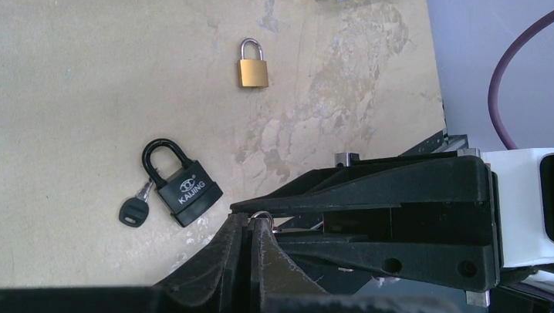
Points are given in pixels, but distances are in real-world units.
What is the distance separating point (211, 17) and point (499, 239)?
33.7cm

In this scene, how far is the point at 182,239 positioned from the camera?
35.6cm

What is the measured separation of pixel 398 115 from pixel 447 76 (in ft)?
0.622

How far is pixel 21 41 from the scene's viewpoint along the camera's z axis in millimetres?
271

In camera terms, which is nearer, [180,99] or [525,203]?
[525,203]

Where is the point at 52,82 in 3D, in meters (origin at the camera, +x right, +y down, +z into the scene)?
(-0.197, -0.065, 0.285)

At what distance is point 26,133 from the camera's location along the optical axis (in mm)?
275

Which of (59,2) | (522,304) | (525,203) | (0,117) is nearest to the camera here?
(525,203)

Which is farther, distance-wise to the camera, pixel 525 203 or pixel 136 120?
pixel 136 120

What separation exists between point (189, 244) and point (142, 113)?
5.84 inches

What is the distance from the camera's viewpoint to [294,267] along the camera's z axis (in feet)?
0.281

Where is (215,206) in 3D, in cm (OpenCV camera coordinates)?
(-7.1, 5.8, 37.8)

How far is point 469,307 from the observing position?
72.2cm

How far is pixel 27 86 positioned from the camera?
0.900 feet

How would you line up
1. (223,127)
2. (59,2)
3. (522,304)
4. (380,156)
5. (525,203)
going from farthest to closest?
(522,304) > (380,156) > (223,127) > (59,2) > (525,203)

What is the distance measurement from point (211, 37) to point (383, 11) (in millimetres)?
308

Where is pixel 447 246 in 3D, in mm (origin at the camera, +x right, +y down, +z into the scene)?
(80, 42, 155)

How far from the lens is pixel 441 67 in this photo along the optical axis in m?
0.671

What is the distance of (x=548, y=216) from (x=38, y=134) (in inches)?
14.09

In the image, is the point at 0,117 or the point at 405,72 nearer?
the point at 0,117

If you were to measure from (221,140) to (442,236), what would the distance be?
267mm

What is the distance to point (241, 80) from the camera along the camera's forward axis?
0.382 metres

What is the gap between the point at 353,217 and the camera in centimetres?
18.6
